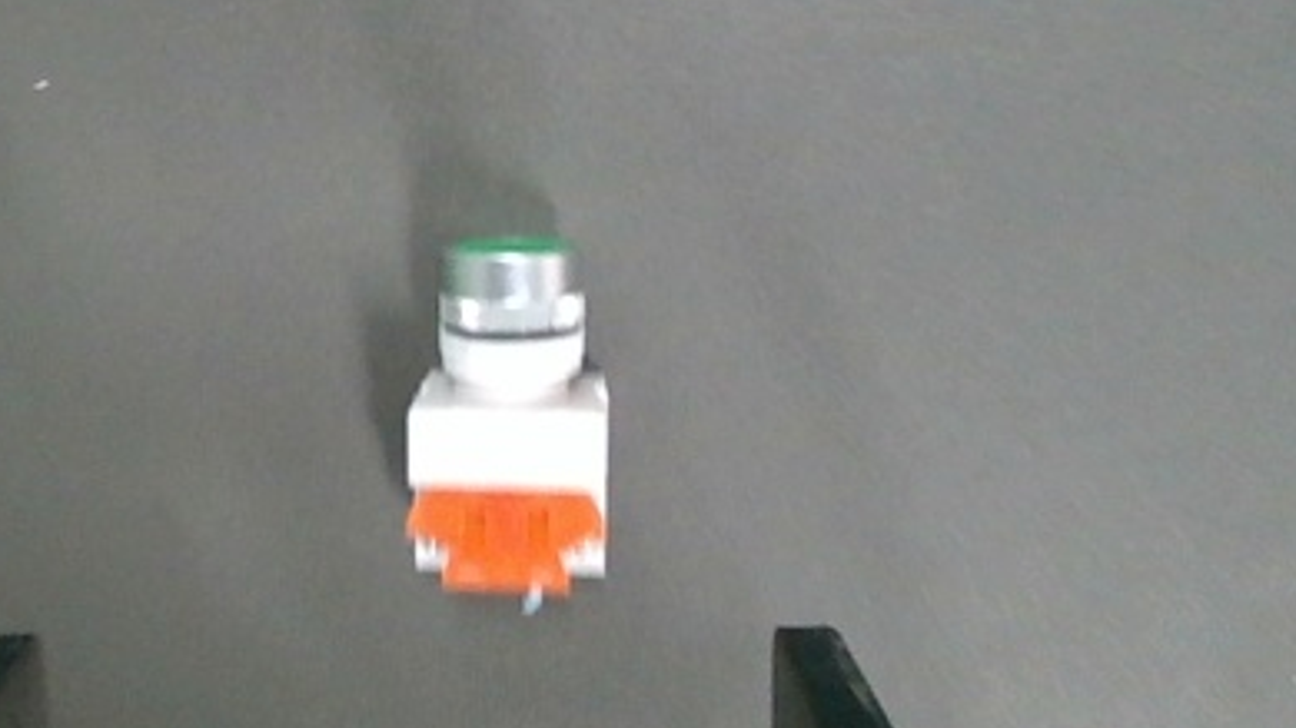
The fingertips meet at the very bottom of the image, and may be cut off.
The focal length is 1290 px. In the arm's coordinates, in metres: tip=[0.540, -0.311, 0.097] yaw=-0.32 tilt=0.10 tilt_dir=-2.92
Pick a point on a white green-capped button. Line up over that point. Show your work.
White green-capped button: at (510, 407)
Spot straight below the gripper: (473, 513)
Offset right in the picture ≈ 0.007 m
Offset up in the picture ≈ 0.020 m
Picture right, in the arm's axes = (cos(yaw), sin(yaw)) = (cos(-0.32), sin(-0.32)) = (0.949, -0.315)
Picture up, in the arm's axes = (-sin(yaw), cos(yaw)) = (0.315, 0.949)
Move = offset right × picture right + offset up × picture up = 0.007 × (0.949, -0.315) + 0.020 × (0.315, 0.949) = (0.013, 0.017) m
Goal = tip + move = (0.540, -0.311) + (0.013, 0.017) = (0.553, -0.294) m
Distance to move = √(0.013² + 0.017²) = 0.021 m
Already lined up (within 0.02 m)? 0.021 ≥ 0.02, so no
